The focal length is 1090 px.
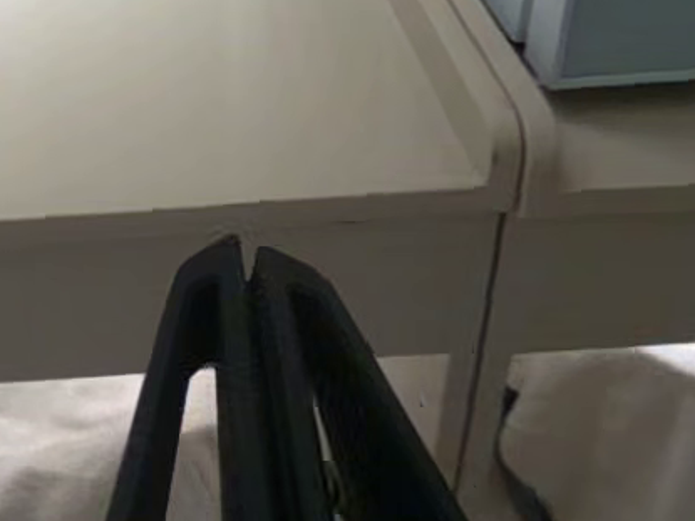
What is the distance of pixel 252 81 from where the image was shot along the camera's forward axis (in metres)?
0.581

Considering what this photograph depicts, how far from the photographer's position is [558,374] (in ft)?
2.774

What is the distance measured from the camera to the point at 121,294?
0.500 metres

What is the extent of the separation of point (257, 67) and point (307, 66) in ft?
0.088

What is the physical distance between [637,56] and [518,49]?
0.068 m

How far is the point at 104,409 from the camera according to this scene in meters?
0.759

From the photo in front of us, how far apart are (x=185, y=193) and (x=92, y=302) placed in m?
0.068

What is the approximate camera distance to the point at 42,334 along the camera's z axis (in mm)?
508

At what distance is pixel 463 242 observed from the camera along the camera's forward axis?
52.8 cm

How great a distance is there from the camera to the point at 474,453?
24.58 inches

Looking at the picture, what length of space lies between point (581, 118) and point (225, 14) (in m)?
0.219

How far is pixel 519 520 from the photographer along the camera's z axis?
0.982 metres

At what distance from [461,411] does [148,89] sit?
240mm

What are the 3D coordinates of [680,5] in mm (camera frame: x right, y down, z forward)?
(149, -116, 544)

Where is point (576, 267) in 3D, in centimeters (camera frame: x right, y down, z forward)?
(10.5, 0.4, 54.5)

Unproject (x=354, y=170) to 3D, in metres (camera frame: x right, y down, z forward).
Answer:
(0.000, -0.041, 0.511)

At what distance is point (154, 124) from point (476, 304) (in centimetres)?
18.2

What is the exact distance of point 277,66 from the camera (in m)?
0.593
